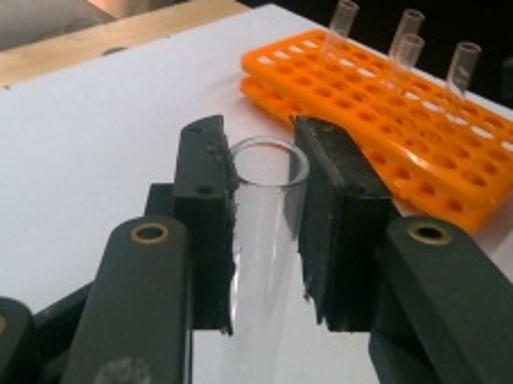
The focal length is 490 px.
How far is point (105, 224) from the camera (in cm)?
33.3
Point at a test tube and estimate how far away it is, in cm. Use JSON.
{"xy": [412, 21], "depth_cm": 39.0}
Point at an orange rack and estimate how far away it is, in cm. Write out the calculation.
Pixel: (450, 154)
Opposite edges: (247, 55), (511, 189)
Size in pixels = sqrt((511 - 247)**2 + (189 - 55)**2) = 296 px
Actual size ~ 23.8 cm
Distance = focal length * actual size / size in pixels = 490 * 23.8 / 296 = 39.4 cm
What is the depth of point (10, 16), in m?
2.070
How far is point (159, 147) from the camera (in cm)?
40.8
